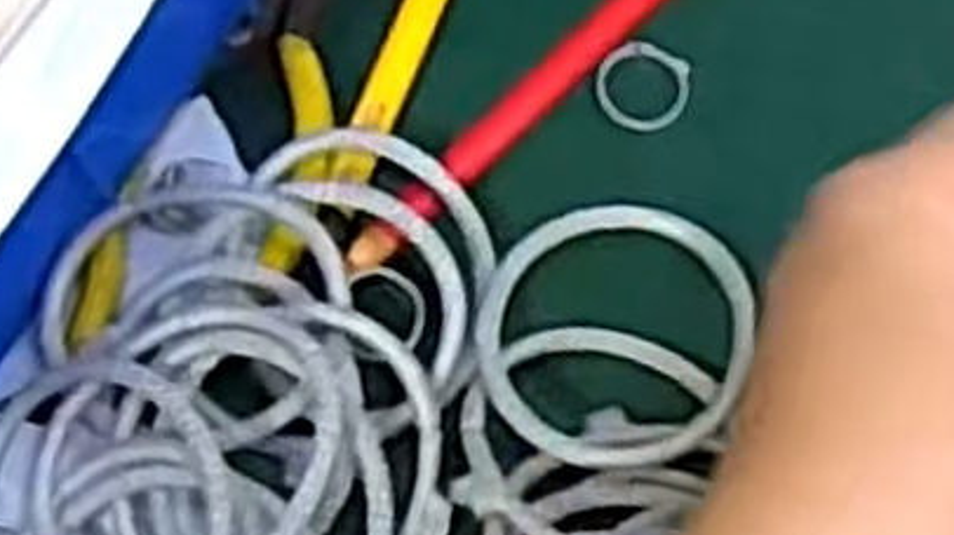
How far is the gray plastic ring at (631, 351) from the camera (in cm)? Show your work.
Endpoints: (474, 330), (755, 330)
Real span ~ 5.9 cm
Span in the image = 755 - 474 = 281 px
Focal length ~ 1820 px
Distance from the camera = focal length * real span / span in the image = 1820 * 5.9 / 281 = 38.2 cm
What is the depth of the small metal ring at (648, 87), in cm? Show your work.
Endpoints: (591, 88), (692, 87)
Real span ~ 2.3 cm
Span in the image = sqrt((692 - 591)**2 + (88 - 87)**2) = 101 px
Distance from the camera = focal length * real span / span in the image = 1820 * 2.3 / 101 = 41.4 cm
